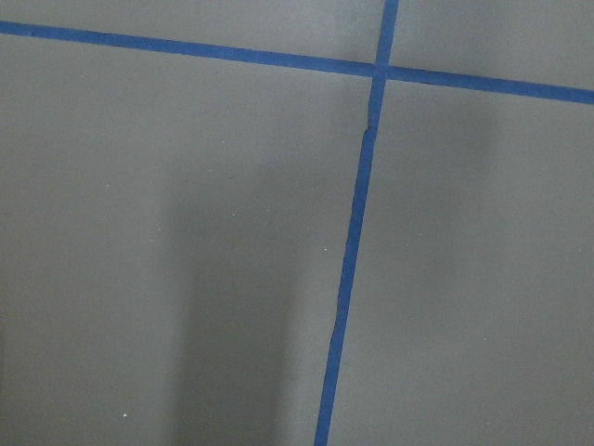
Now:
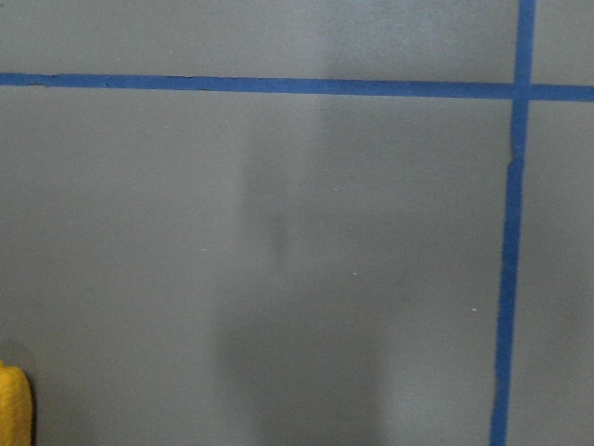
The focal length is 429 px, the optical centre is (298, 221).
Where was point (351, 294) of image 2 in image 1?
[230, 231]
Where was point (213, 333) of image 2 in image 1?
[112, 257]
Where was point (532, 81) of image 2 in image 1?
[389, 63]
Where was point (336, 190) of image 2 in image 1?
[224, 142]
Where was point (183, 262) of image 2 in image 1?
[90, 195]
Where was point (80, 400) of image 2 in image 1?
out of view
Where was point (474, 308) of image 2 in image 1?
[328, 249]
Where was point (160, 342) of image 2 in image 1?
[66, 263]
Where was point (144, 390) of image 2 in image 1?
[51, 303]
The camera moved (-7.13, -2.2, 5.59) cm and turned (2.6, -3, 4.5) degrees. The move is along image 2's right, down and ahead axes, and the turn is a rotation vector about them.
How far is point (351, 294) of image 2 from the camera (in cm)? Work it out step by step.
In image 1: (230, 231)
Lens distortion: small
Without the rotation = (230, 231) rotated by (-2.6, 3, -4.5) degrees = (254, 255)
Disparity in x = 254 − 351 = -97 px
Pixels from centre = 254 − 298 = -44 px
Depth = (focal length × move right − pixels from centre × move ahead) / disparity = (429 × (-7.13) − (-44) × 5.59) / (-97) = (-3058.77 − (-245.96)) / (-97) = -2812.81 / (-97) = 29.0 cm
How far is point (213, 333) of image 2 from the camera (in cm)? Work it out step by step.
In image 1: (112, 257)
Lens distortion: small
Without the rotation = (112, 257) rotated by (-2.6, 3, -4.5) degrees = (141, 289)
Disparity in x = 141 − 213 = -72 px
Pixels from centre = 141 − 298 = -157 px
Depth = (focal length × move right − pixels from centre × move ahead) / disparity = (429 × (-7.13) − (-157) × 5.59) / (-72) = (-3058.77 − (-877.63)) / (-72) = -2181.14 / (-72) = 30.3 cm
